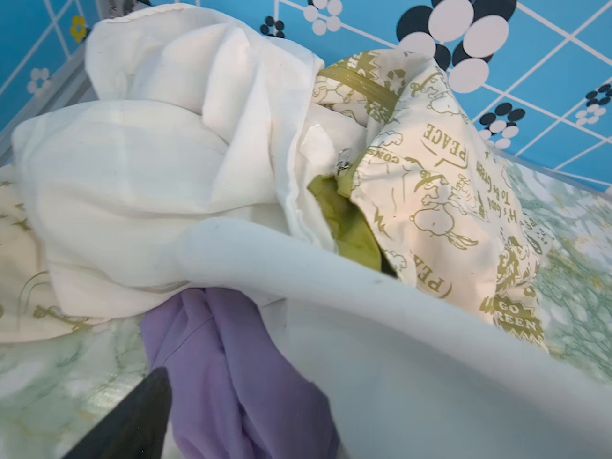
To get to the lavender cloth located at (x=255, y=434), must the cream printed cloth located at (x=433, y=194) move right or left in the picture?
left
Direction in the image for moving the lavender cloth located at (x=255, y=434) to the cream printed cloth located at (x=433, y=194)? Answer up or down.
up
Would advancing the gripper 20 cm along its pointing direction carry the fingertips beyond the point level with the lavender cloth located at (x=255, y=434)?
yes
Does a 35 cm forward stroke of the gripper leave the fingertips short of the cream printed cloth located at (x=433, y=194)?
no
